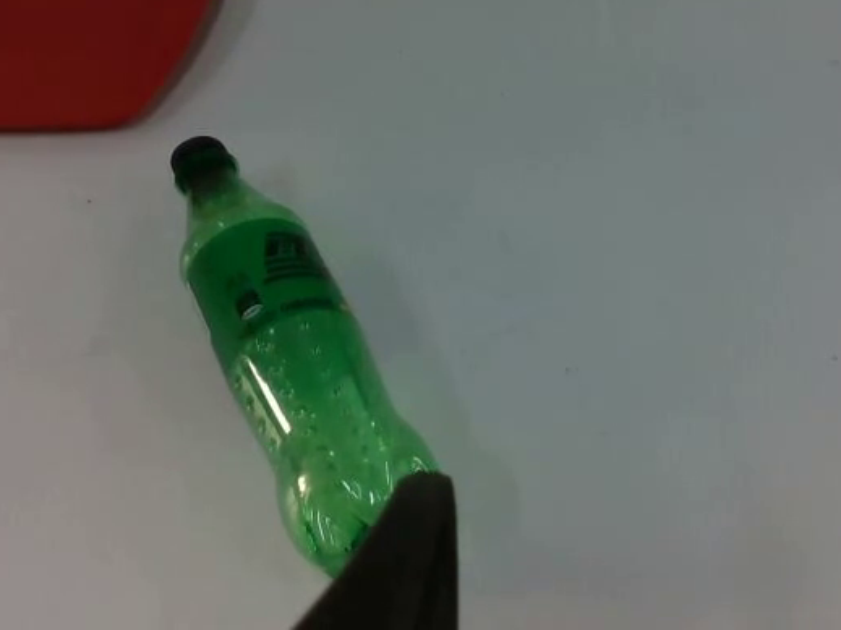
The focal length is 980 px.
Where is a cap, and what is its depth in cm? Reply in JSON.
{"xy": [200, 156], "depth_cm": 49.3}
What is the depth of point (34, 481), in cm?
42.9
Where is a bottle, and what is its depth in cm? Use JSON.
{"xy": [294, 355], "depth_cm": 39.7}
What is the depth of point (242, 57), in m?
0.607
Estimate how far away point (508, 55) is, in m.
0.605
